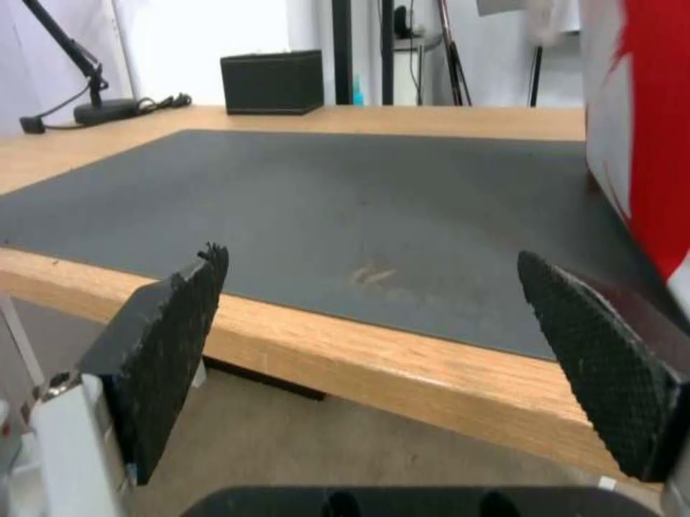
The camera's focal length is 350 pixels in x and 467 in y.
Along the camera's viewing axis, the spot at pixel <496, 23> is 254.9 centimeters out.
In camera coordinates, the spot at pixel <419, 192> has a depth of 37.9 centimeters.
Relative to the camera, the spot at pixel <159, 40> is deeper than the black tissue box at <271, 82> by 21.9 centimeters.
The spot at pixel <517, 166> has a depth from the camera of 42.5 centimeters.
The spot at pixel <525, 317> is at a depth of 22.3 centimeters.
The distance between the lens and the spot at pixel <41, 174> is 53.1 centimeters.
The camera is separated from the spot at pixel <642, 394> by 7.5 centimeters.
